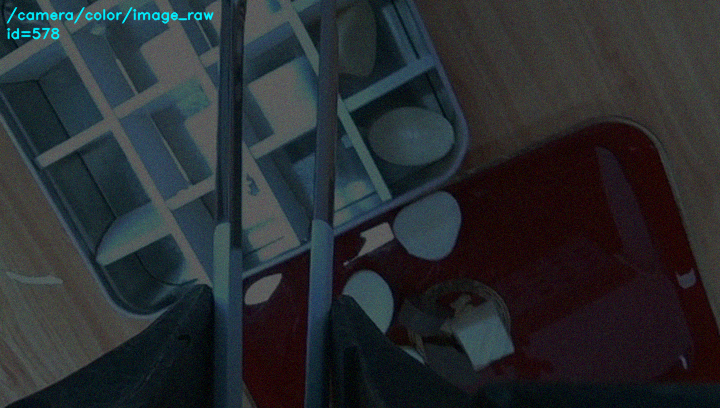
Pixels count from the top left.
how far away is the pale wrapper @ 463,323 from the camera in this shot 30.6 centimetres.
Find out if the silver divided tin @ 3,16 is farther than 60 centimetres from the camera No.
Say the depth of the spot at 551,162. 30.3 centimetres.
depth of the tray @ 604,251 31.3 centimetres.
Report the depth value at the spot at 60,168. 27.0 centimetres.
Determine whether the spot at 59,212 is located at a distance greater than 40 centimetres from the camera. No.
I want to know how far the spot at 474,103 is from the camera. 29.9 centimetres.
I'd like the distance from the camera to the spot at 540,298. 31.7 centimetres.
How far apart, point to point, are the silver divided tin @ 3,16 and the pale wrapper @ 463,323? 27.8 centimetres.
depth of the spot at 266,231 27.1 centimetres.
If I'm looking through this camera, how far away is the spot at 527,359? 32.3 centimetres.
